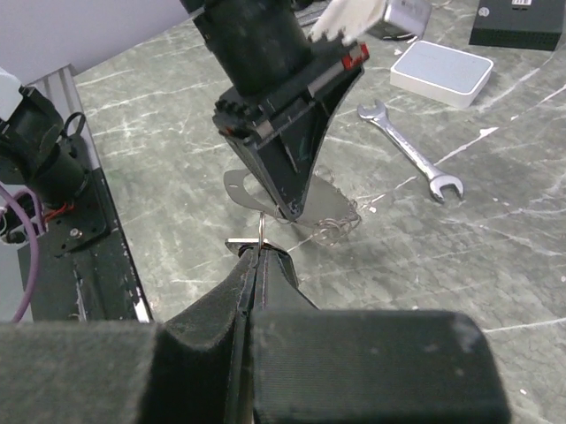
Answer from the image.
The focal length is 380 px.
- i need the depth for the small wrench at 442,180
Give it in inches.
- ~16 in
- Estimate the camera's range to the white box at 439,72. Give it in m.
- ~0.47 m
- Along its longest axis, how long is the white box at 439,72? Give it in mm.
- ~106 mm
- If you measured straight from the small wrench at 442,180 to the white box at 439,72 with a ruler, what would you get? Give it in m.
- ~0.15 m
